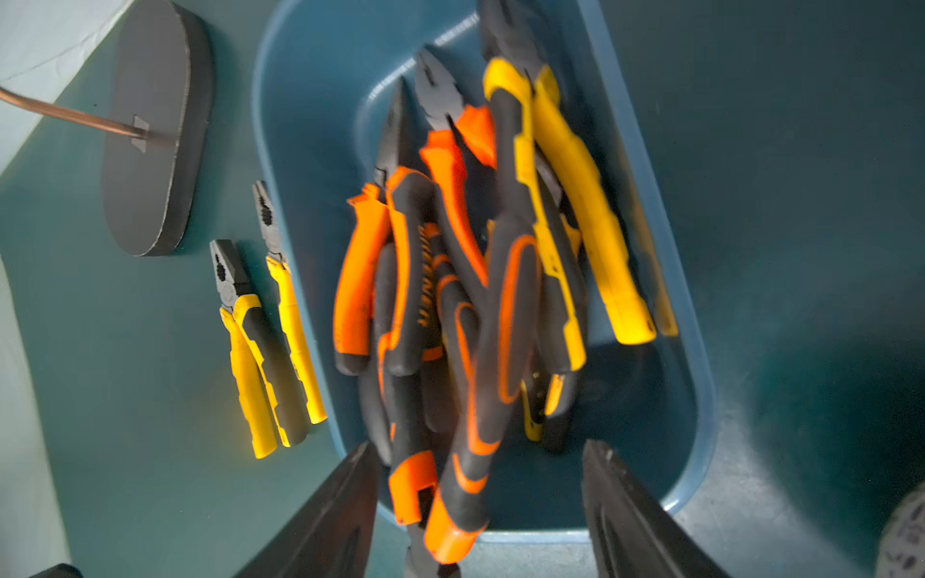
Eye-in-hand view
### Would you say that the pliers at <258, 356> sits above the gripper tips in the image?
Yes

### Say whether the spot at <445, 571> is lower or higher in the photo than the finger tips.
Lower

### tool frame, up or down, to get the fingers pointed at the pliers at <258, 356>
Down

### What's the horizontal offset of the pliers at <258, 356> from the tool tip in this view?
Left: 17.6 centimetres

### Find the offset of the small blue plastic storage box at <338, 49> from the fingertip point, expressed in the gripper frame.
Left: 7.8 centimetres, up: 11.6 centimetres and forward: 15.7 centimetres

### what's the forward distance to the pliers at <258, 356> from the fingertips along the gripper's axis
About 14.7 centimetres

